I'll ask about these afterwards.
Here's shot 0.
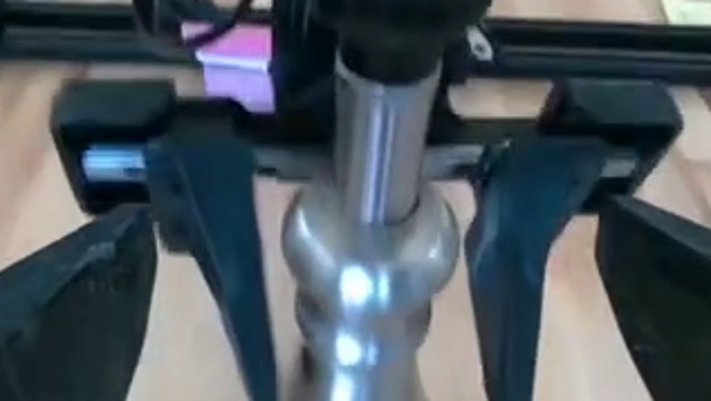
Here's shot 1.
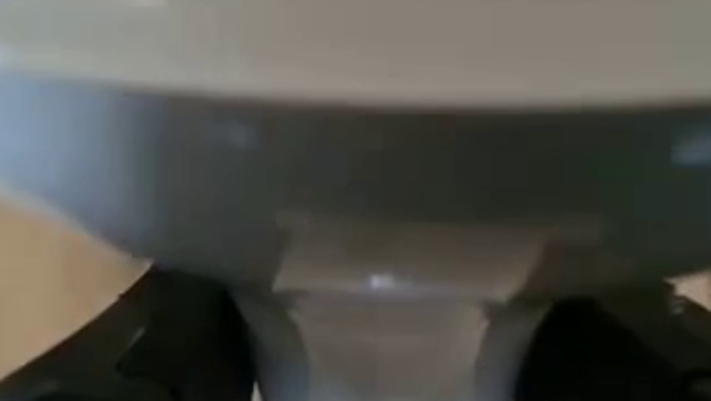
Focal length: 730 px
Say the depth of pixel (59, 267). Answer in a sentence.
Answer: Measured from the camera, pixel (59, 267) is 11.3 in away.
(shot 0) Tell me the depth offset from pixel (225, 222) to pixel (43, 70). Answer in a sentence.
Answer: The difference in camera distance, pixel (43, 70) minus pixel (225, 222), is 17.0 in.
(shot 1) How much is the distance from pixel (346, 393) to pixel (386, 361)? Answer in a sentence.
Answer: The straight-line distance between pixel (346, 393) and pixel (386, 361) is 0.3 in.
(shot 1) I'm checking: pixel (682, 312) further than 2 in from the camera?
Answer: yes
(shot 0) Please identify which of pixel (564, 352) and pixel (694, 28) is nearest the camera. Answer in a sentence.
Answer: Between pixel (564, 352) and pixel (694, 28), the one that comes first in depth is pixel (564, 352).
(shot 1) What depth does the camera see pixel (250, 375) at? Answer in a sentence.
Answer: From the lens, pixel (250, 375) is about 3.5 in away.
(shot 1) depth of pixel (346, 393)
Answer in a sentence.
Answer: The depth at pixel (346, 393) is 3.3 in.
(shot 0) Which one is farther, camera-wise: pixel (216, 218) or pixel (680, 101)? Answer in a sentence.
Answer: Of pixel (216, 218) and pixel (680, 101), the more remote from the camera is pixel (680, 101).
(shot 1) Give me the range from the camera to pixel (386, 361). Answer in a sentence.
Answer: Pixel (386, 361) is at a depth of 3.2 in.
